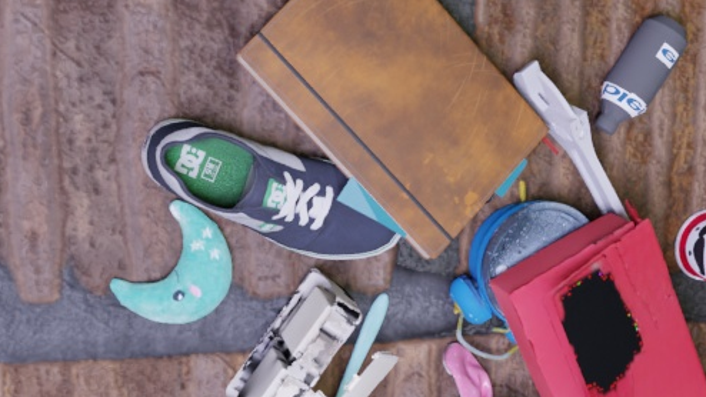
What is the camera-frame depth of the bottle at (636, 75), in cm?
117.2
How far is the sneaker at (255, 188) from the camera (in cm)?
109.7
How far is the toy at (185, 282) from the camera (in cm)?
111.7
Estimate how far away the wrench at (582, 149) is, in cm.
118.9
